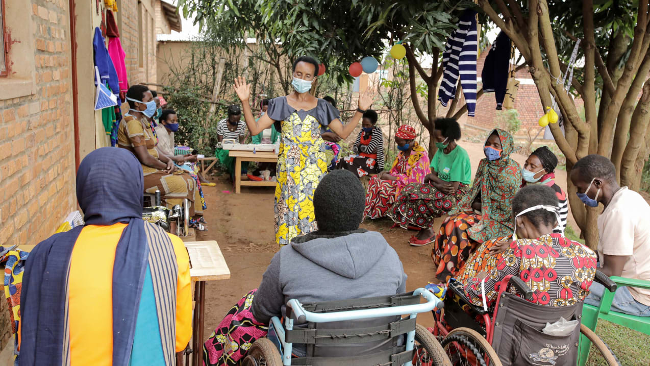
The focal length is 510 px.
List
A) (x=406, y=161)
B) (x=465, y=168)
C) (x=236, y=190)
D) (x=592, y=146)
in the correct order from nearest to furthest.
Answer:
(x=592, y=146), (x=465, y=168), (x=406, y=161), (x=236, y=190)

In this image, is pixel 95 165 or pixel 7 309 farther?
pixel 7 309

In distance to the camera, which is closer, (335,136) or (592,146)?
(592,146)

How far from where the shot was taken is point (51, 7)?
140 inches

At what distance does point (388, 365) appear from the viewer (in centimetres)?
209

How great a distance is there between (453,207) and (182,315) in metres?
4.29

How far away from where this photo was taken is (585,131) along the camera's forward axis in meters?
4.50

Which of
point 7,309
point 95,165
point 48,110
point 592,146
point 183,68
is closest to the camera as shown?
point 95,165

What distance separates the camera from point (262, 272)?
5.05 m

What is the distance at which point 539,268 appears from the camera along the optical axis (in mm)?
2465

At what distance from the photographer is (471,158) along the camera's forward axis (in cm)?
1479

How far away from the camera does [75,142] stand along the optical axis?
4363mm

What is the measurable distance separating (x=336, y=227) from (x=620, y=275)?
1.99 m

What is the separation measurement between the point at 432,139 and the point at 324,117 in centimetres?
340

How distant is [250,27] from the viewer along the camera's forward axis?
962 cm

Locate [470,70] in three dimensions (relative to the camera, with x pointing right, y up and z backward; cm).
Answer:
(143, 111, -506)

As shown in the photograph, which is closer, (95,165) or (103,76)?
(95,165)

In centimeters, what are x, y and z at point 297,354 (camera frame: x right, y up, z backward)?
(-11, -67, -201)

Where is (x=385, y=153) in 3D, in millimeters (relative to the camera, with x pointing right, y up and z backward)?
(1317, 628, -11102)

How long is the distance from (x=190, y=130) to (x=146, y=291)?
820 cm

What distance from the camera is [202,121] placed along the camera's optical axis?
9891mm

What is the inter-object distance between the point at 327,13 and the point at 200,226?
302 centimetres

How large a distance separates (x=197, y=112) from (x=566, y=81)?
22.0ft
